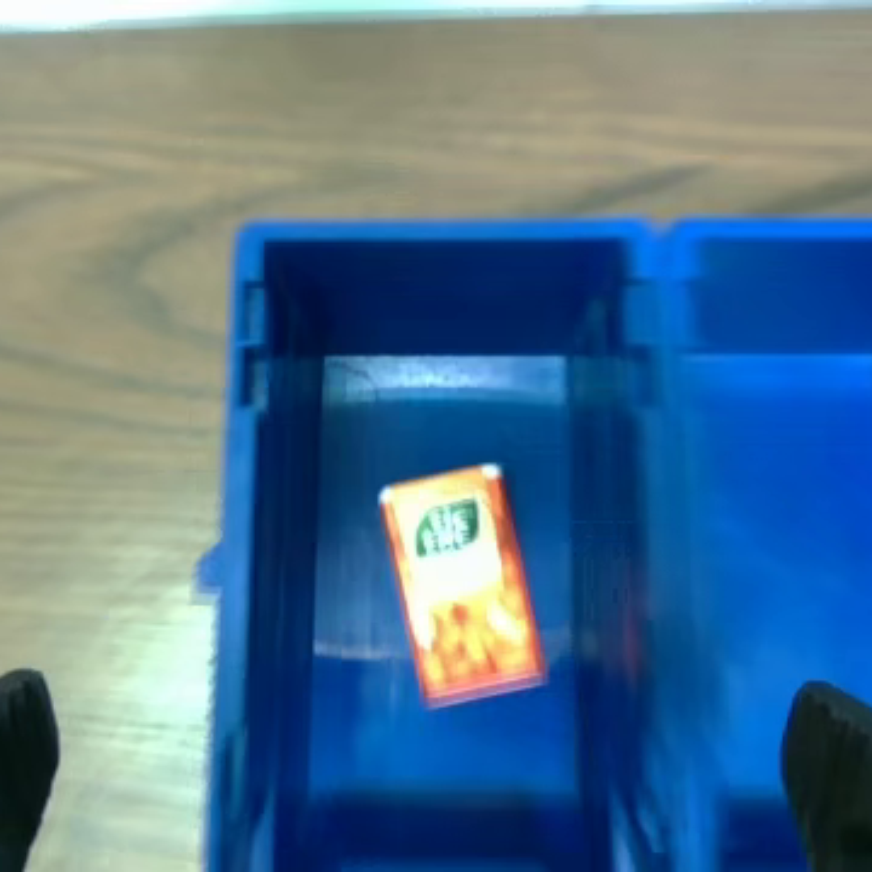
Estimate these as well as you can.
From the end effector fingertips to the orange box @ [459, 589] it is 13 cm.
